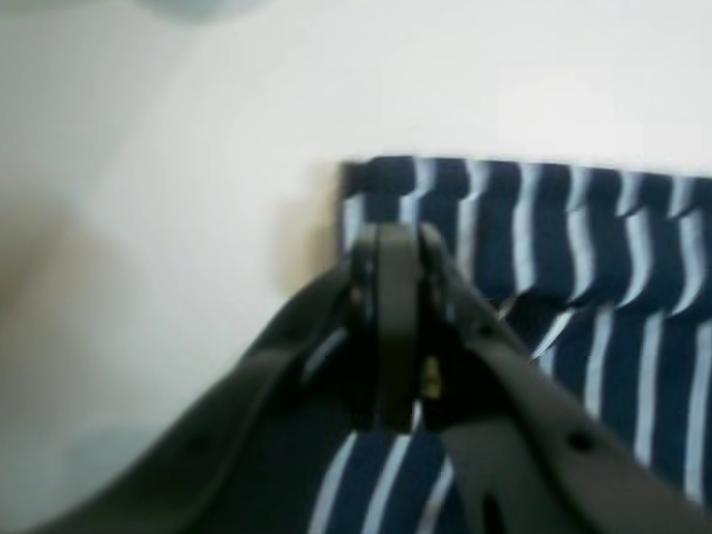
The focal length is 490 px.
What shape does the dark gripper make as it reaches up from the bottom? It is roughly triangular, wide at the bottom and narrowing towards the top.
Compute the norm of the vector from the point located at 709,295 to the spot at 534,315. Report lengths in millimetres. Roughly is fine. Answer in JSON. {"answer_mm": 84}
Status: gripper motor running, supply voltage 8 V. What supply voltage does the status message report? The reported supply voltage is 8 V.
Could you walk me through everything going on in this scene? A dark navy cloth with white stripes lies on a pale, plain surface. A blurry dark gripper reaches in from the bottom and covers part of the cloth. Soft shadows and faint smudges of colour show on the left side of the surface.
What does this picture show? It shows a blurry dark gripper in front of a navy and white striped cloth on a light surface.
